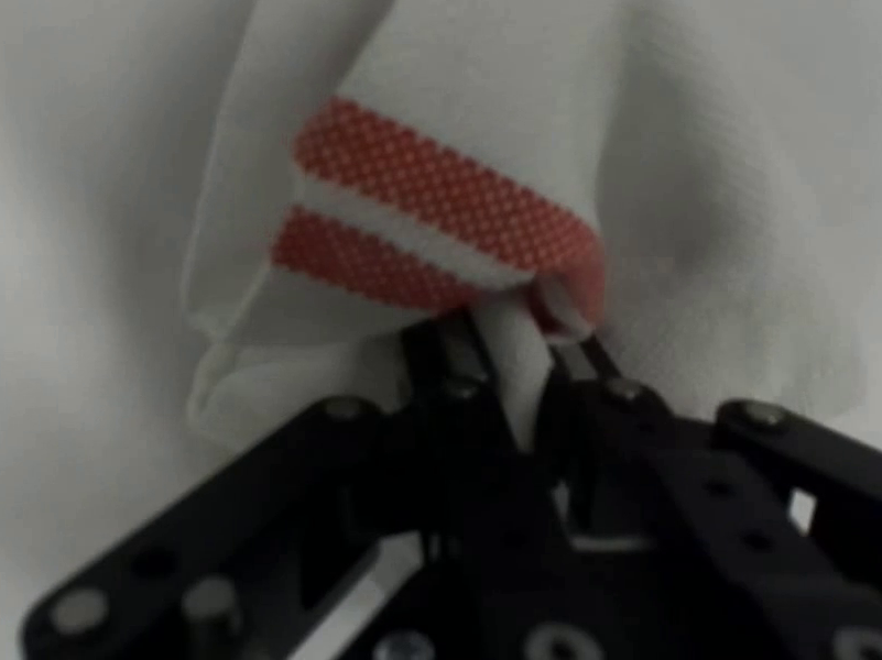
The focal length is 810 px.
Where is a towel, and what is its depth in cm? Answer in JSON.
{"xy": [494, 152], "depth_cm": 13.5}
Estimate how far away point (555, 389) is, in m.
0.14
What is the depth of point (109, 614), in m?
0.09
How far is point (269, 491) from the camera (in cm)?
10.4
